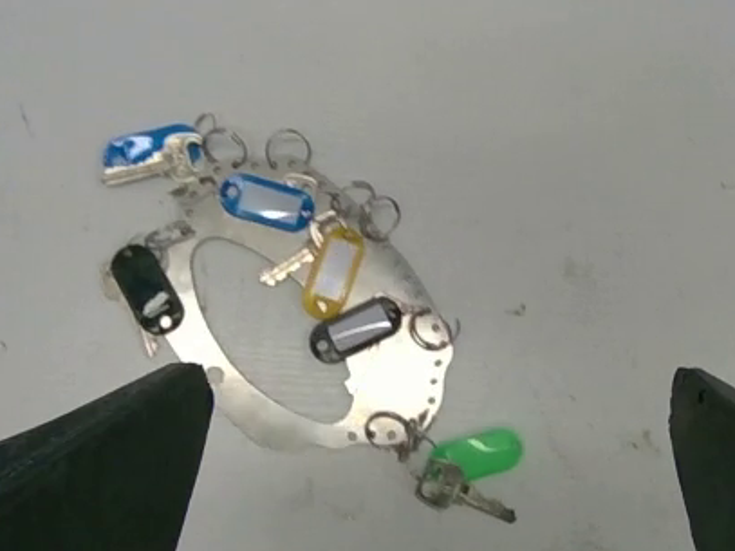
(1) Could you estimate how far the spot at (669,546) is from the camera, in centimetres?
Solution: 38.2 cm
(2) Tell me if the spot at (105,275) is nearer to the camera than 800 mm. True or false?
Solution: true
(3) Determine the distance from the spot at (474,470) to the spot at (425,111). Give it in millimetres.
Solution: 194 mm
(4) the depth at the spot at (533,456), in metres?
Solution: 0.392 m
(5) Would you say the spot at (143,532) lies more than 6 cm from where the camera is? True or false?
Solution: true
